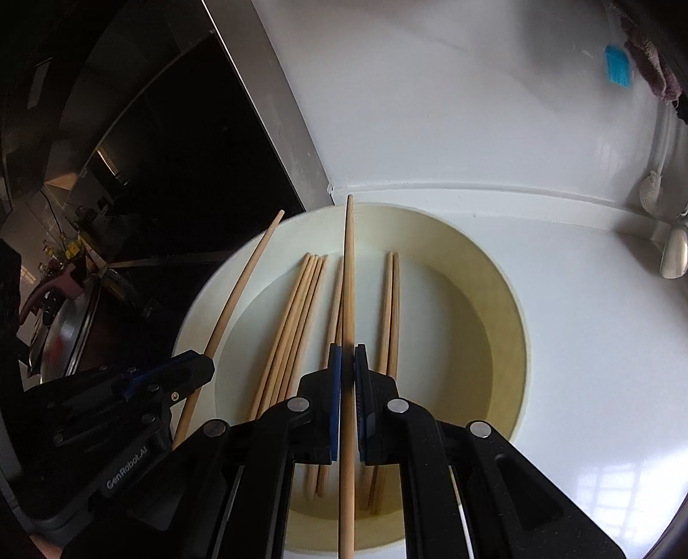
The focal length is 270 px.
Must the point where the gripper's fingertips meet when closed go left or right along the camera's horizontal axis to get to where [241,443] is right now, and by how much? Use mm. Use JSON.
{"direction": "left", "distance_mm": 32}

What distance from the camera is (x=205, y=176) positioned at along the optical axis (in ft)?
0.86

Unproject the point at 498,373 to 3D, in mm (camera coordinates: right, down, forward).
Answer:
(112, 59, 163)

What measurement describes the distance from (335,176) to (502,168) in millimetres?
216

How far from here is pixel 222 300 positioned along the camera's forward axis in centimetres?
25.7

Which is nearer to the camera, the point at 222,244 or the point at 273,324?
the point at 273,324

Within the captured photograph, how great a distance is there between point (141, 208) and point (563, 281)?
2.047 feet

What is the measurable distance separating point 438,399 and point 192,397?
167 mm

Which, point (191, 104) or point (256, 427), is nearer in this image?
point (256, 427)

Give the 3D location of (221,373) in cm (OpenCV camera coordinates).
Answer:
(-12.6, 8.2, 24.2)

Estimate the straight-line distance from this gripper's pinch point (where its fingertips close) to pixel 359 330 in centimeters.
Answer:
10.1

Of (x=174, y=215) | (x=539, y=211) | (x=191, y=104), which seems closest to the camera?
(x=191, y=104)

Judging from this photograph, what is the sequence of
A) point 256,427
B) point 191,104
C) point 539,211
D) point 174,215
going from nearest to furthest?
point 256,427 < point 191,104 < point 539,211 < point 174,215

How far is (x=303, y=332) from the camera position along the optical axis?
239mm

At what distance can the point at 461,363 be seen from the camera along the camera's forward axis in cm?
18.8

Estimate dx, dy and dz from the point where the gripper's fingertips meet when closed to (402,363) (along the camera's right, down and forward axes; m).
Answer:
(0.045, 0.020, 0.074)

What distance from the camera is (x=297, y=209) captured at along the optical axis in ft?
0.94

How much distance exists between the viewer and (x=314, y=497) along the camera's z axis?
0.505 ft

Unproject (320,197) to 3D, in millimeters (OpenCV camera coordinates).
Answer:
(-31, -121, 320)

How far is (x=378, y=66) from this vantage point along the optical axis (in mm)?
192

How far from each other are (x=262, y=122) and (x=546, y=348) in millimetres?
337

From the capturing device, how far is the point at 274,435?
0.208 ft

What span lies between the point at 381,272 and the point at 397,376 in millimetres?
105

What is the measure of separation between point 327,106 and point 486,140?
0.597 feet

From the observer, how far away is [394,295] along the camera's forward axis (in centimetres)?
23.6

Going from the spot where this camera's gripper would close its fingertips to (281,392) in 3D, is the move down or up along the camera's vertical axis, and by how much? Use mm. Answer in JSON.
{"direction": "down", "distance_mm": 47}
